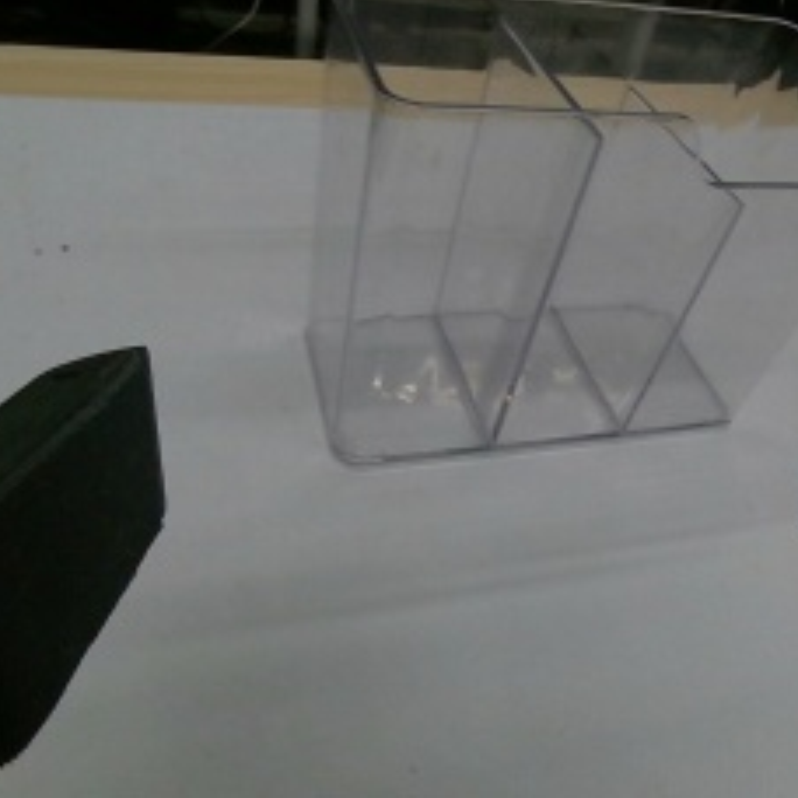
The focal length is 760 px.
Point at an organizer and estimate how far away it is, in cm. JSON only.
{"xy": [600, 204], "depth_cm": 16.1}
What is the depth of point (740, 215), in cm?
17.2
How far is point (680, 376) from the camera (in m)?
0.214
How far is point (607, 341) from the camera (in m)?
0.194
